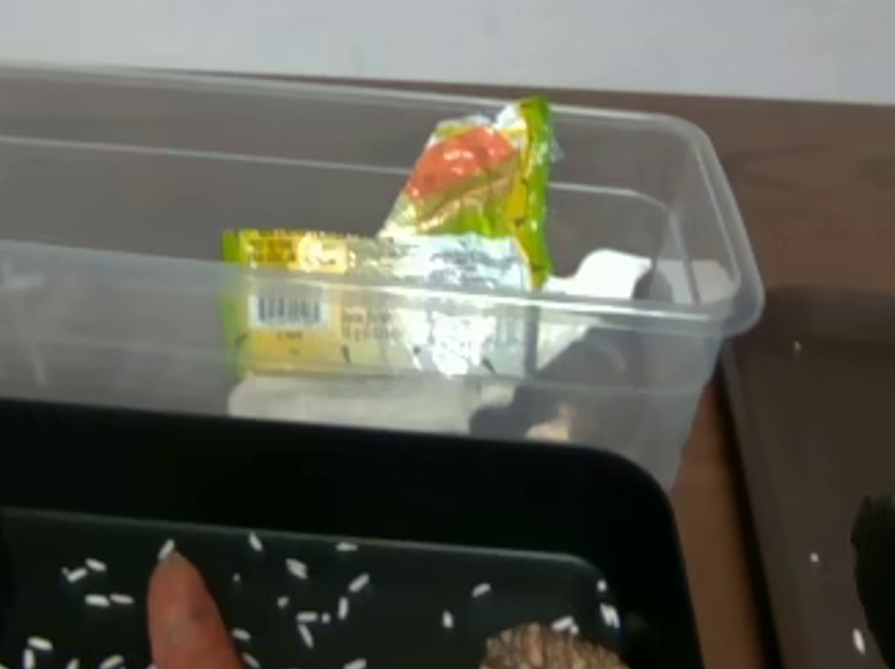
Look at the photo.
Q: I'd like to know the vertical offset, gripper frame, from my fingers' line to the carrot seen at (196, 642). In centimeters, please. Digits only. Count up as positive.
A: -13.2
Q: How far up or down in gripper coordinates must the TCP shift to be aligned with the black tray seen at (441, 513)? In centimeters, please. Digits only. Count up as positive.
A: -13.6
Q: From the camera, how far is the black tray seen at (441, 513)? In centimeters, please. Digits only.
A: 28.4
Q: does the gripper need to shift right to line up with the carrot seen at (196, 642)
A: no
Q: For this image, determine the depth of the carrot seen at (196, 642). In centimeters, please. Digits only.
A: 23.7
